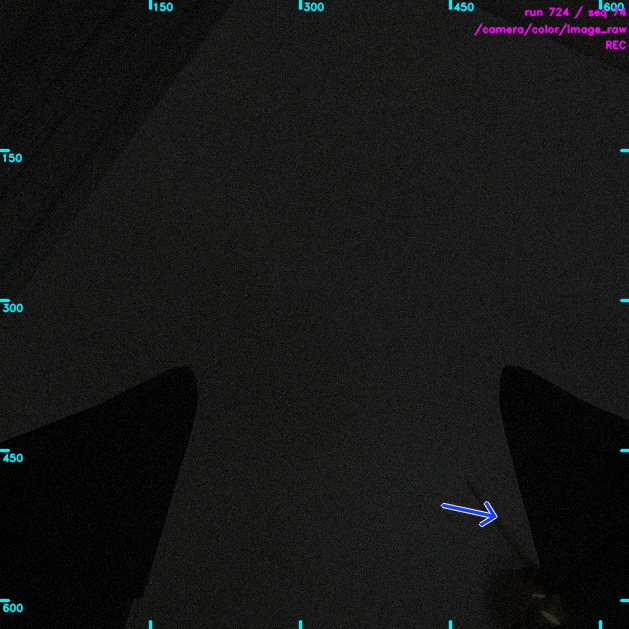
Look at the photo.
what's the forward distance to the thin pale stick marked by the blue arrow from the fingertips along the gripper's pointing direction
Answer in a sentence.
Moving straight along its axis, the tool tip reaches the level of the thin pale stick marked by the blue arrow after 1.5 cm.

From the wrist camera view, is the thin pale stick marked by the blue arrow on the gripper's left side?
No

